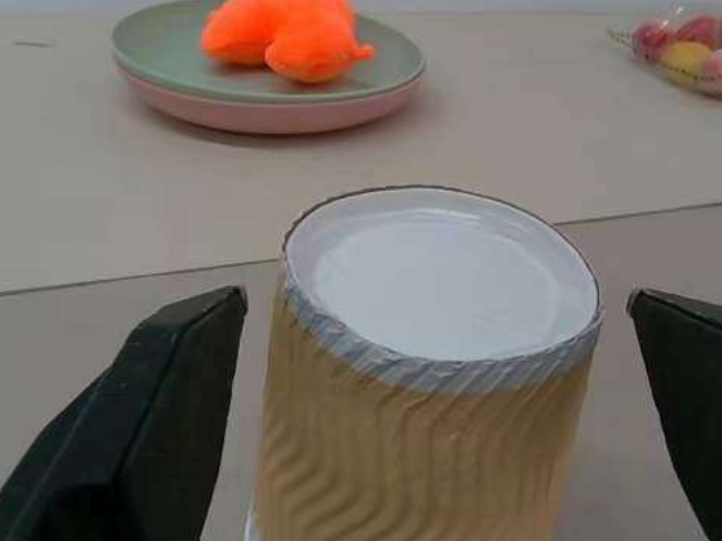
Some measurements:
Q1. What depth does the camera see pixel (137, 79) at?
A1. 0.318 m

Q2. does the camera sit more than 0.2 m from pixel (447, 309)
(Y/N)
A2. N

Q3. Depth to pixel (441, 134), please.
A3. 0.353 m

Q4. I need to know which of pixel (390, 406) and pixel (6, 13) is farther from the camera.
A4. pixel (6, 13)

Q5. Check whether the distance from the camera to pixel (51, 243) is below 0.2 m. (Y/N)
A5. N

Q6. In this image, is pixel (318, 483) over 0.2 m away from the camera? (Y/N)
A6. N

